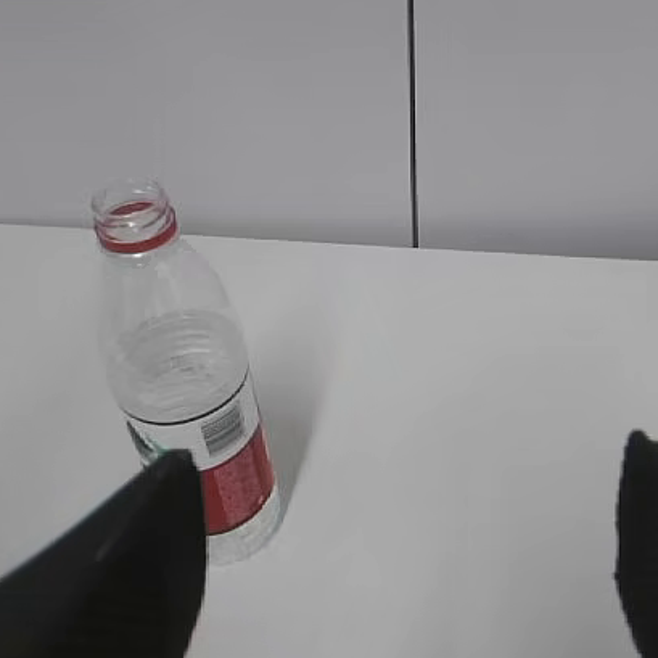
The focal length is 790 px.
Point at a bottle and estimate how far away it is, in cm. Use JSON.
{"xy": [192, 380], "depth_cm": 35.2}
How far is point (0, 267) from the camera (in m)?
0.65
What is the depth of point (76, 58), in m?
0.60
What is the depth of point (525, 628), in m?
0.41
